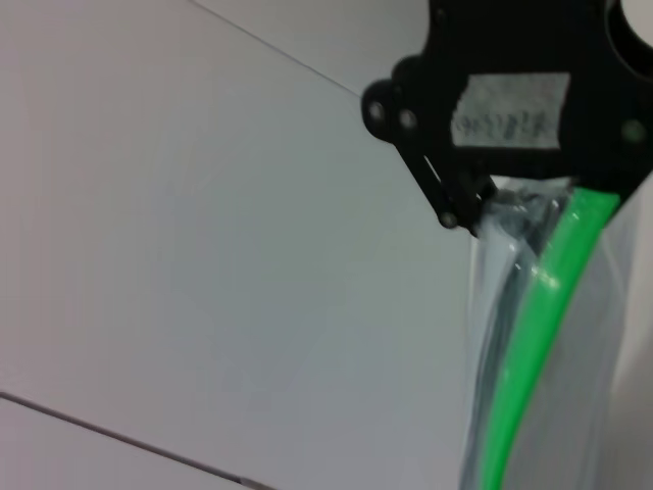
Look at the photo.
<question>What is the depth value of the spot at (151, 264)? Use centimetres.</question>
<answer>Roughly 40.0 centimetres.</answer>
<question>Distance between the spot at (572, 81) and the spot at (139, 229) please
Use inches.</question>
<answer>13.0 inches or so.</answer>
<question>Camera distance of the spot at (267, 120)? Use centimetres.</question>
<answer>Somewhere near 48.8 centimetres.</answer>
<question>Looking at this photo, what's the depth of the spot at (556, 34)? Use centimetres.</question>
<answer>11.6 centimetres from the camera.</answer>
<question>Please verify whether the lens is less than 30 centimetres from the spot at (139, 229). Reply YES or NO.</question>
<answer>NO</answer>
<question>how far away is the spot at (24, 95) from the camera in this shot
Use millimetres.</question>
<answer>Around 405 millimetres.</answer>
